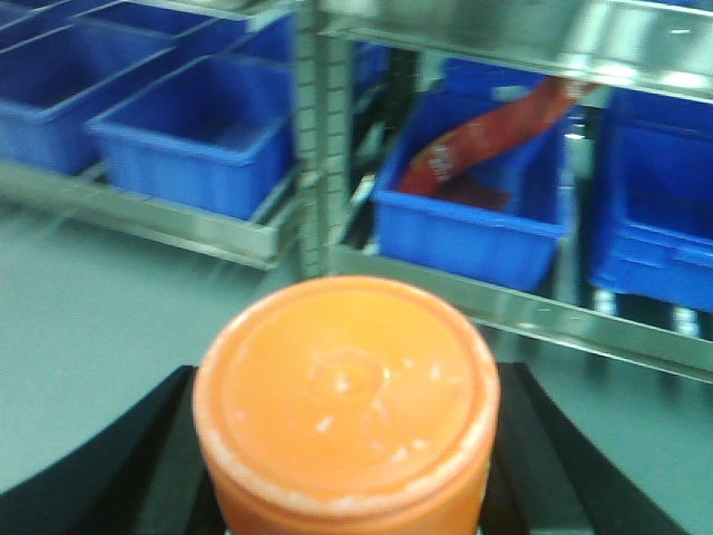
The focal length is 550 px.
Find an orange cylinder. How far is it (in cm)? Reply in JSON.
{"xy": [347, 390], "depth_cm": 9.1}
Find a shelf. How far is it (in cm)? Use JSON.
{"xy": [479, 302], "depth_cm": 114.3}
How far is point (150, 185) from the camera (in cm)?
120.8
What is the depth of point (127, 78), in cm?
136.5
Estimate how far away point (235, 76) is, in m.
1.50
